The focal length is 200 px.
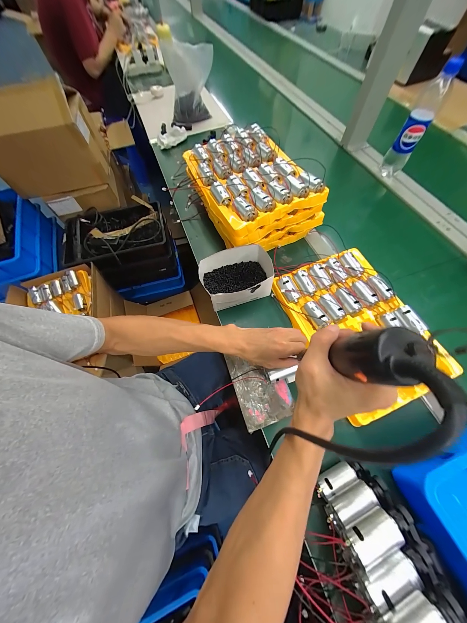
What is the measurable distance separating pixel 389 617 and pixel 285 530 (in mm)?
161

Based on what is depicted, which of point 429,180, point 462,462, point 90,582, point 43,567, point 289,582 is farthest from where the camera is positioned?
point 429,180

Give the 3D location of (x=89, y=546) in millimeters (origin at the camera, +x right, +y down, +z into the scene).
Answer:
(-116, 189, 162)

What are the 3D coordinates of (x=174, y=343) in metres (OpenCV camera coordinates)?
(-0.100, 0.053, 0.339)

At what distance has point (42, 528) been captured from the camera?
0.440 feet

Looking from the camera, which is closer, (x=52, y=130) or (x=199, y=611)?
(x=199, y=611)

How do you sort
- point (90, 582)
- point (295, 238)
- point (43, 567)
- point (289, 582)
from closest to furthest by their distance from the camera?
point (43, 567), point (90, 582), point (289, 582), point (295, 238)

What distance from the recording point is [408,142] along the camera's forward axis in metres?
0.561

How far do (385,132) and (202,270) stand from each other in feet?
4.463

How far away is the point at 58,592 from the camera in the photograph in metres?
0.133

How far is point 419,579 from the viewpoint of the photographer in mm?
218

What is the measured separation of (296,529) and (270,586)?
0.049 m

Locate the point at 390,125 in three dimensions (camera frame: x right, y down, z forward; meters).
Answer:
(0.809, -0.957, 1.033)

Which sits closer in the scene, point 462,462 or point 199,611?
point 199,611

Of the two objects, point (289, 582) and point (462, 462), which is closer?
point (289, 582)

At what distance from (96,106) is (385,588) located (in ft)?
6.280

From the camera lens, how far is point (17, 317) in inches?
8.91

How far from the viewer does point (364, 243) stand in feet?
2.407

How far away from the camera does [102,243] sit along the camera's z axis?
818mm

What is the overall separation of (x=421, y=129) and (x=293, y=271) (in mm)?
534

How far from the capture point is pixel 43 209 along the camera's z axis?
0.902 metres

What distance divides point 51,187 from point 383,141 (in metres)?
1.622

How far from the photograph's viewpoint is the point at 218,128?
0.777 m
